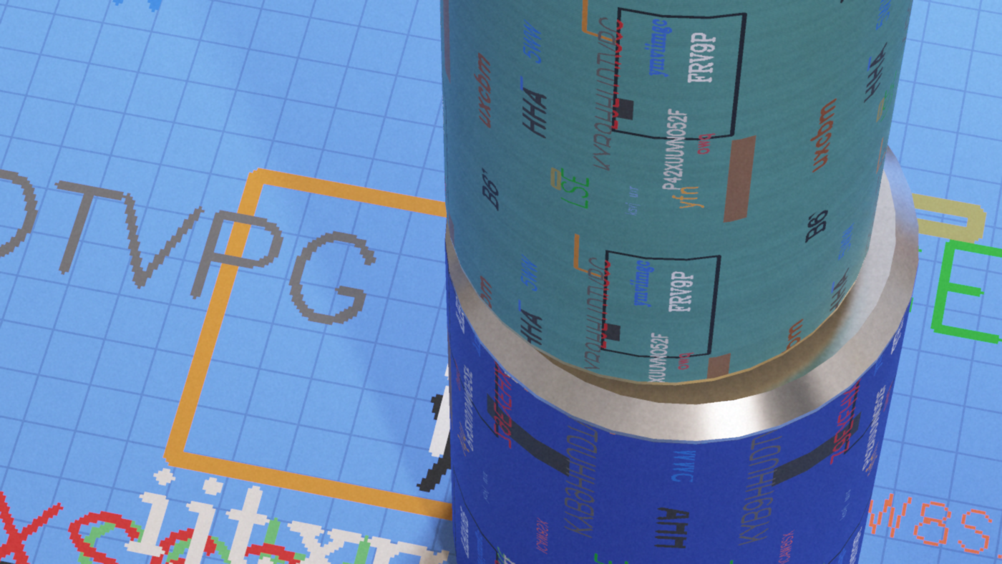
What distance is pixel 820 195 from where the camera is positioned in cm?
47.4

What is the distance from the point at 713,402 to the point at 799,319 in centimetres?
1.9

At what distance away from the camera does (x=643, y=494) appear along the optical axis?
0.527 metres

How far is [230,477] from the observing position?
62.7cm

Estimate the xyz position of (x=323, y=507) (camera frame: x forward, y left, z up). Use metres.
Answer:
(0.624, 0.033, -0.042)

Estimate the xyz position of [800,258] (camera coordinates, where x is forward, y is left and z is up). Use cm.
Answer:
(48.6, -4.3, 0.3)

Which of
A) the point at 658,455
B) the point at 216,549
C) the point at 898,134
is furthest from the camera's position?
the point at 898,134

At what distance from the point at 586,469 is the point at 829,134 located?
8.7 cm

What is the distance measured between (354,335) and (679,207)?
187 millimetres

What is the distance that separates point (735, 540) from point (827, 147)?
0.099m

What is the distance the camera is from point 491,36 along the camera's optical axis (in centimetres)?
45.0

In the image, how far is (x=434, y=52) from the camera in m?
0.676

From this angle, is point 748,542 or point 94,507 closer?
point 748,542

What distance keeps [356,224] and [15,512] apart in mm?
87

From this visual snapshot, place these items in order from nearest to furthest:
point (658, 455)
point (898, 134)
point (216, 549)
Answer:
point (658, 455), point (216, 549), point (898, 134)

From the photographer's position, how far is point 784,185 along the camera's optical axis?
1.527 feet

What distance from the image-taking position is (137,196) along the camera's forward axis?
2.162ft

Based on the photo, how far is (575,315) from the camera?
19.48 inches

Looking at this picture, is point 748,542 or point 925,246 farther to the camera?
point 925,246

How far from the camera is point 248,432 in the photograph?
632mm

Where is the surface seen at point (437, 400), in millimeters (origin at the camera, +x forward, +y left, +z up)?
(636, 12, -22)

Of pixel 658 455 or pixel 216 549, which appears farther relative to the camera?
pixel 216 549
